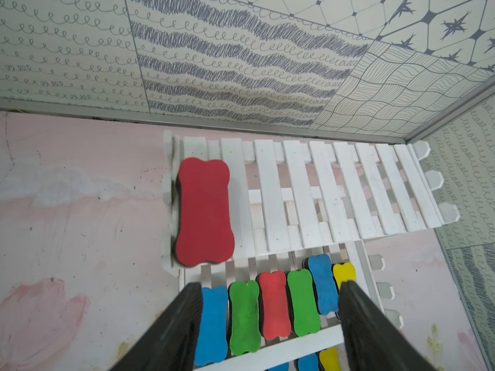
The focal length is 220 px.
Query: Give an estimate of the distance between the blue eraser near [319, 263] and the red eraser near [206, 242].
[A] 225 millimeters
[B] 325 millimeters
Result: [A] 225 millimeters
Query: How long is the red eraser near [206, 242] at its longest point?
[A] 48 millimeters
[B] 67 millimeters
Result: [B] 67 millimeters
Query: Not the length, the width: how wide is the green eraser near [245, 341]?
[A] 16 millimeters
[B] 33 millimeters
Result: [B] 33 millimeters
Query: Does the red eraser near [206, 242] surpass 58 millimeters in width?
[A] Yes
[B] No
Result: [B] No
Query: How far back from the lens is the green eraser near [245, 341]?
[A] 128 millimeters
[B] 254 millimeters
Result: [B] 254 millimeters
